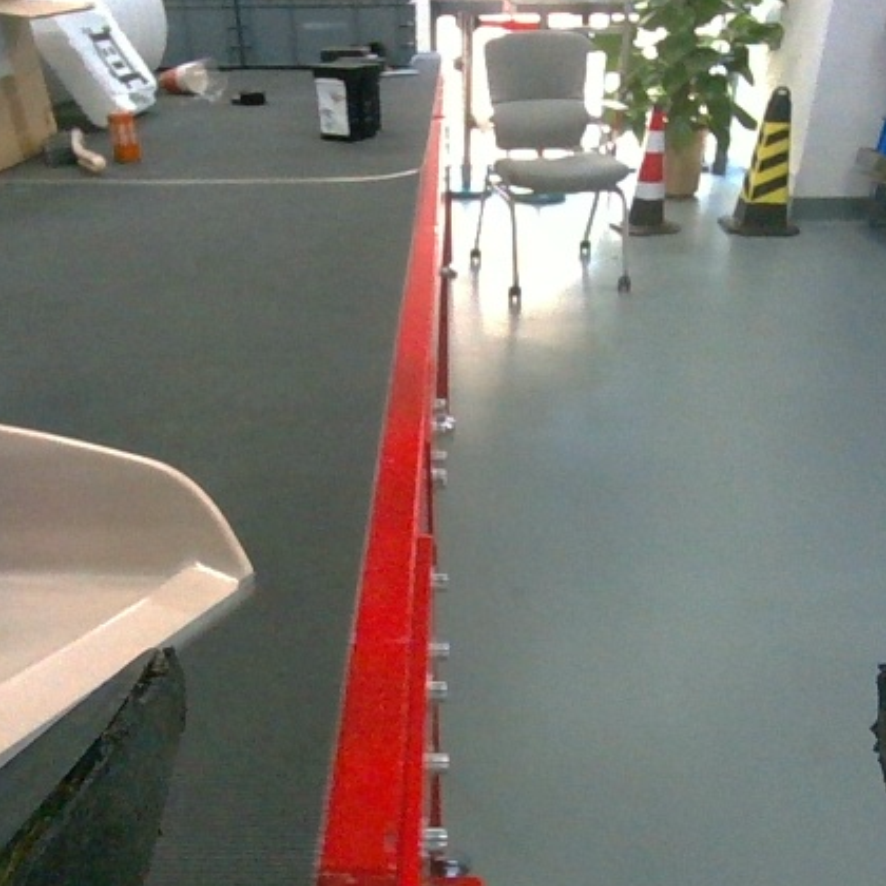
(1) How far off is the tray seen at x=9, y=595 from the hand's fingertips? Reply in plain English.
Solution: From the end effector fingertips to the tray seen at x=9, y=595 it is 208 mm.
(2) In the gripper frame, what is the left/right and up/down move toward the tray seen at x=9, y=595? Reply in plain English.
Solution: The in-plane displacement from the gripper axis to the tray seen at x=9, y=595 amounts to 143 mm to the left and 86 mm down.
